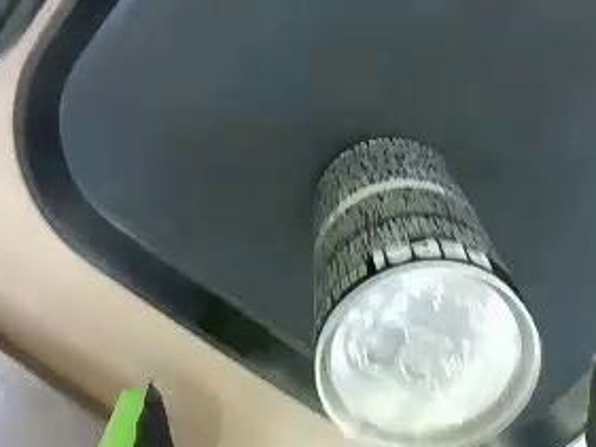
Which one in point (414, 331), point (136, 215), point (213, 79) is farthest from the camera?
point (136, 215)

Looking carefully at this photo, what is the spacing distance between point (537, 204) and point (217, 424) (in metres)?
0.16

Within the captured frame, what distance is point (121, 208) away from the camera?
11.20 inches

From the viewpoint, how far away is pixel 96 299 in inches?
11.86

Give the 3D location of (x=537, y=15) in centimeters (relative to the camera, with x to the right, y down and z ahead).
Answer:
(8.3, -7.2, 25.2)

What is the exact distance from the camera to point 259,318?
301 millimetres

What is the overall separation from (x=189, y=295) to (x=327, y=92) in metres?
0.10

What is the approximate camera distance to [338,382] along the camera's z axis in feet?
0.57

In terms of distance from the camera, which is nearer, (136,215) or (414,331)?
(414,331)

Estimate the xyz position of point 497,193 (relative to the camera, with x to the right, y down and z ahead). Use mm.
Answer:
(74, -11, 279)

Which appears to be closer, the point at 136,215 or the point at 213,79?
the point at 213,79

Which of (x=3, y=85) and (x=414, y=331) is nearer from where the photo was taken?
(x=414, y=331)

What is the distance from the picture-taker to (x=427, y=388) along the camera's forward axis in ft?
0.57

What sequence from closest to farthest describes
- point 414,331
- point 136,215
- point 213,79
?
point 414,331, point 213,79, point 136,215

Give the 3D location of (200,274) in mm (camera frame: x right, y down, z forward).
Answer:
(-38, 20, 295)

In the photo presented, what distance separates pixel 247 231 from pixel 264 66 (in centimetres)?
6.3

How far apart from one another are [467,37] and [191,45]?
0.314ft

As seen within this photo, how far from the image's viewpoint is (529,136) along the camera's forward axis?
27.0cm

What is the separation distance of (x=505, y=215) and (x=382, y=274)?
0.13 m

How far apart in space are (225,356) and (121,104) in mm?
110

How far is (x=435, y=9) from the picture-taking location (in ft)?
0.83

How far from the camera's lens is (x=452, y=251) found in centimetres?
17.1

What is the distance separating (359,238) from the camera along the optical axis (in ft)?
0.62
